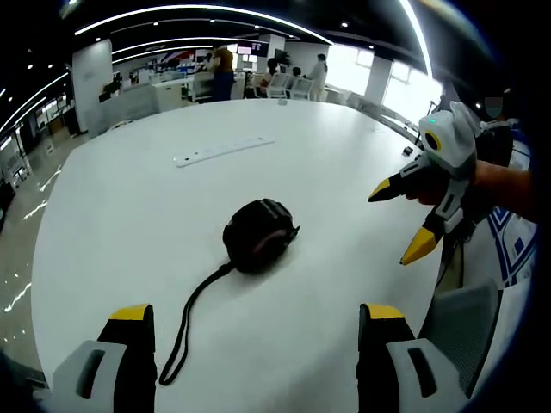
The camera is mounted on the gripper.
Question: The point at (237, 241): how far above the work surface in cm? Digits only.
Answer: 6.0

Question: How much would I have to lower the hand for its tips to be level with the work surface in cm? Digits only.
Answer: 10.3

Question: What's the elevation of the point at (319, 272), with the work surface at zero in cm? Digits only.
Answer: 0.0

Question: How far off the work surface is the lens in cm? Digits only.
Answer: 22.6

